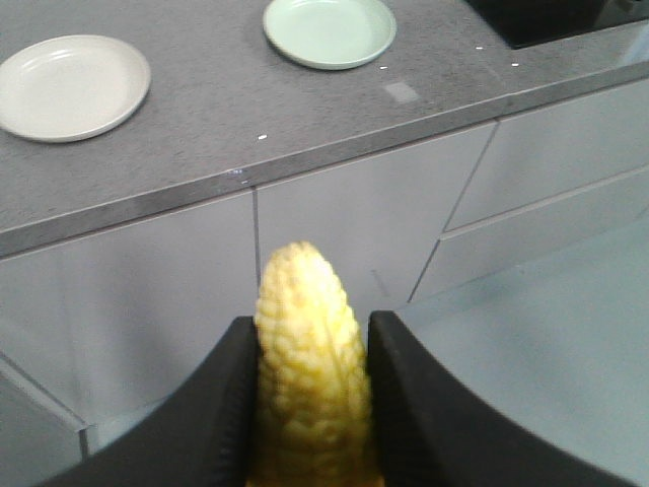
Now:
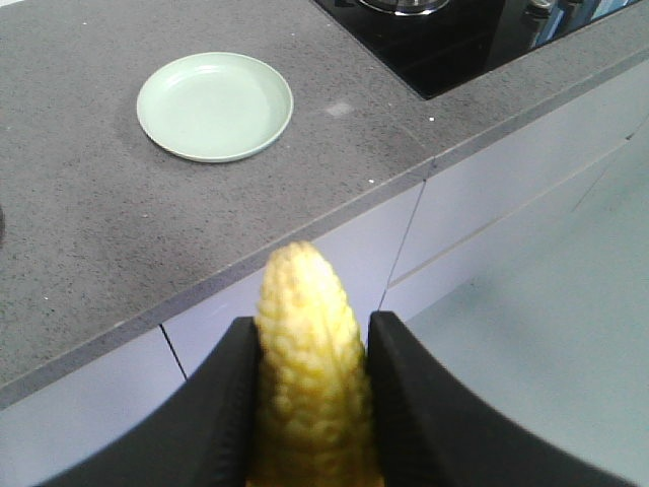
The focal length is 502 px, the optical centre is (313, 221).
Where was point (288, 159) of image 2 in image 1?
[381, 77]
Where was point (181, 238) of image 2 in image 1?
[284, 120]
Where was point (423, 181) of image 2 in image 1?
[497, 120]
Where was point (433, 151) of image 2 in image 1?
[511, 89]
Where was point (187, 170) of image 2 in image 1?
[296, 72]
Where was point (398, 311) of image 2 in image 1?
[450, 271]
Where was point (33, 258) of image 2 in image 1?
[171, 113]
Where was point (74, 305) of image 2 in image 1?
[198, 150]
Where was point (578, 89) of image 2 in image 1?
out of view
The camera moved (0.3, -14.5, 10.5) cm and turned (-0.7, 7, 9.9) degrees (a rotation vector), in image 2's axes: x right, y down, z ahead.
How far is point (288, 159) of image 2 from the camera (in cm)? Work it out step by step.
In image 1: (381, 77)
Lens distortion: small
With the camera's turn undone = (381, 77) rotated by (0.7, -7, -9.9) degrees = (294, 67)
Disparity in y = 67 − 159 = -92 px
Pixels from centre = 67 − 221 = -154 px
Depth = (focal length × move down − pixels from centre × move ahead) / disparity = (502 × (-14.5) − (-154) × 10.5) / (-92) = (-7279 − (-1617)) / (-92) = -5662 / (-92) = 61.5 cm
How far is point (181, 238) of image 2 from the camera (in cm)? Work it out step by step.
In image 1: (284, 120)
Lens distortion: small
With the camera's turn undone = (284, 120) rotated by (0.7, -7, -9.9) degrees = (204, 124)
Disparity in y = 124 − 238 = -114 px
Pixels from centre = 124 − 221 = -97 px
Depth = (focal length × move down − pixels from centre × move ahead) / disparity = (502 × (-14.5) − (-97) × 10.5) / (-114) = (-7279 − (-1018.5)) / (-114) = -6260.5 / (-114) = 54.9 cm
